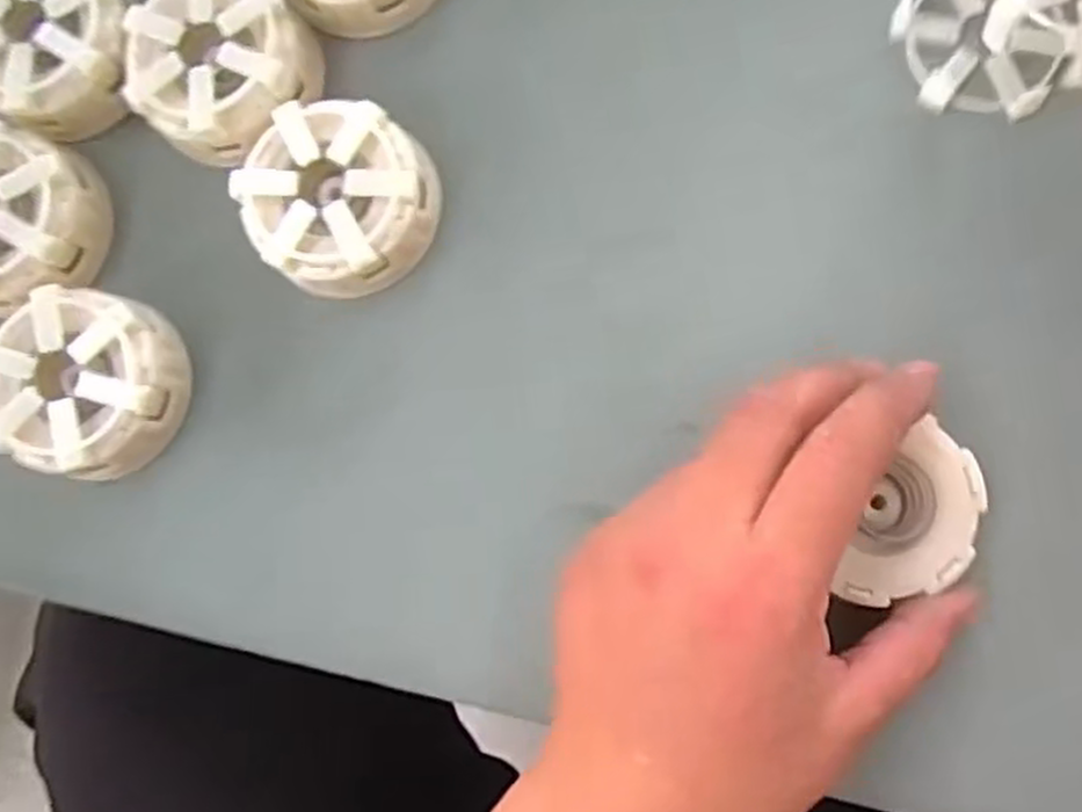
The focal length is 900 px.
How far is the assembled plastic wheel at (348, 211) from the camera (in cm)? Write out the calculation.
Edge pixels: (227, 190), (443, 192)
Real size: about 7.3 cm
Apparent size = sqrt((443 - 227)^2 + (192 - 190)^2) = 216 px
Depth = focal length * real size / apparent size = 900 * 7.3 / 216 = 30.4 cm
